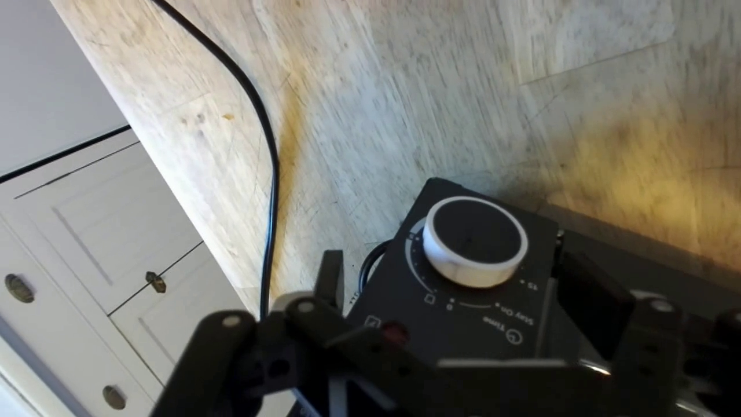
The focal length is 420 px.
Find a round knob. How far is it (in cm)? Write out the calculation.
Pixel: (474, 238)
Edges: (426, 219), (518, 265)
Size in the image = √((518 - 426)² + (265 - 219)²) = 103 px
Physical size ≈ 4.2 cm
Distance = focal length · physical size / size in the image = 420 · 4.2 / 103 = 17.1 cm
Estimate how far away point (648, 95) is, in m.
0.196
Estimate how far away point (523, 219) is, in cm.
21.0
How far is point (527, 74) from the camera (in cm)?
21.3
